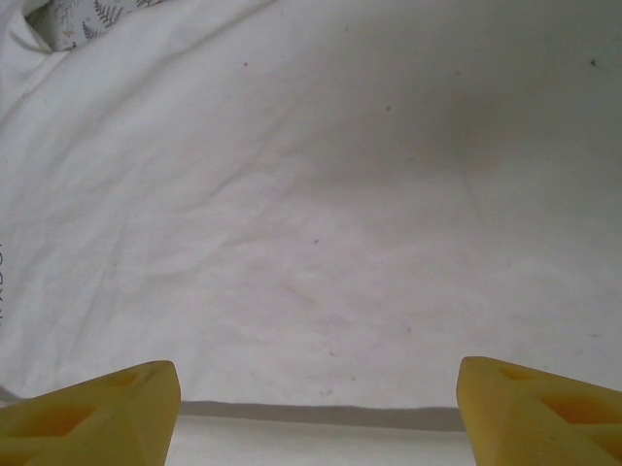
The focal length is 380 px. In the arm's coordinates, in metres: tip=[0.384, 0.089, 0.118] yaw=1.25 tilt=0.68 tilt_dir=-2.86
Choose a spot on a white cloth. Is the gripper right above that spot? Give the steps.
White cloth: pixel (307, 201)
Spot straight below the gripper: (402, 324)
Gap right in the image ≈ -0.050 m
Gap up in the image ≈ 0.066 m
Image right, in the arm's axes = (cos(yaw), sin(yaw)) = (cos(1.25), sin(1.25)) = (0.315, 0.949)
Image up, in the arm's axes = (-sin(yaw), cos(yaw)) = (-0.949, 0.315)
Move = gap right · image right + gap up · image up = -0.050 · (0.315, 0.949) + 0.066 · (-0.949, 0.315) = (-0.078, -0.027) m
Target = tip + move = (0.384, 0.089) + (-0.078, -0.027) = (0.306, 0.062) m
Distance to move = √((-0.078)² + (-0.027)²) = 0.083 m
Lined up (within 0.02 m)? 0.083 ≥ 0.02, so no
